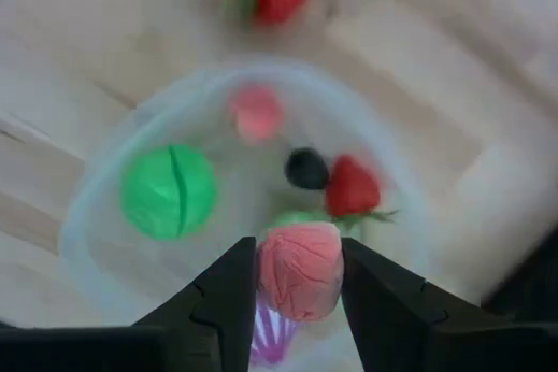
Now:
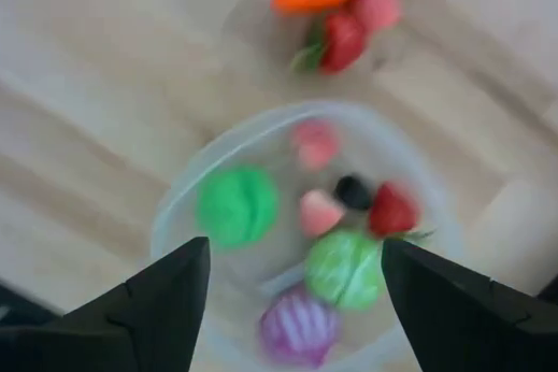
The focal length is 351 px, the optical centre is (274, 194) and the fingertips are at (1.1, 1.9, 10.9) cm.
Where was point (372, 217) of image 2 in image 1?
[328, 197]
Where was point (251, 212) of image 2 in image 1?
[178, 200]
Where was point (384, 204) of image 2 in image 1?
[340, 182]
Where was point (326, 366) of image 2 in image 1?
[288, 358]
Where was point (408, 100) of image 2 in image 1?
[366, 56]
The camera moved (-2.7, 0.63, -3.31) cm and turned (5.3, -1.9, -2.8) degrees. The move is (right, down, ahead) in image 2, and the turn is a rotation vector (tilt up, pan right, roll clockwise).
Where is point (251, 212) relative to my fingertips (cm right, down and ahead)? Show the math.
Same point in image 1: (178, 200)
Lens distortion: small
Corrected for the turn = (178, 200) rotated by (-5.3, 1.9, 2.8) degrees = (189, 228)
Disparity in x = 189 - 251 = -62 px
Pixels from centre = 189 - 274 = -85 px
Depth = (focal length * move right - pixels from centre * move ahead) / disparity = (351 * (-2.7) - (-85) * (-3.31)) / (-62) = (-947.7 - 281.35) / (-62) = -1229.05 / (-62) = 19.8 cm
Right of the camera = (x - centre x) * depth / focal length = (251 - 274) * 19.8 / 351 = -1.3 cm
Down from the camera = (y - centre y) * depth / focal length = (212 - 194) * 19.8 / 351 = 1.0 cm
Offset = (right, down, depth) - fingertips = (-1.3, 1.0, 19.8) - (1.1, 1.9, 10.9) = (-2.4, -0.9, 8.9) cm
If I closed now, would that point be between the fingertips? no
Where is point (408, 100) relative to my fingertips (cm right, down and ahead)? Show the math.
Same point in image 1: (366, 56)
Lens distortion: small
Corrected for the turn = (366, 56) rotated by (-5.3, 1.9, 2.8) degrees = (381, 96)
Disparity in x = 381 - 408 = -27 px
Pixels from centre = 381 - 274 = 107 px
Depth = (focal length * move right - pixels from centre * move ahead) / disparity = (351 * (-2.7) - 107 * (-3.31)) / (-27) = (-947.7 - (-354.17)) / (-27) = -593.53 / (-27) = 22.0 cm
Right of the camera = (x - centre x) * depth / focal length = (408 - 274) * 22.0 / 351 = 8.4 cm
Down from the camera = (y - centre y) * depth / focal length = (100 - 194) * 22.0 / 351 = -5.9 cm
Offset = (right, down, depth) - fingertips = (8.4, -5.9, 22.0) - (1.1, 1.9, 10.9) = (7.3, -7.8, 11.1) cm
If I closed now, would that point be between the fingertips? no
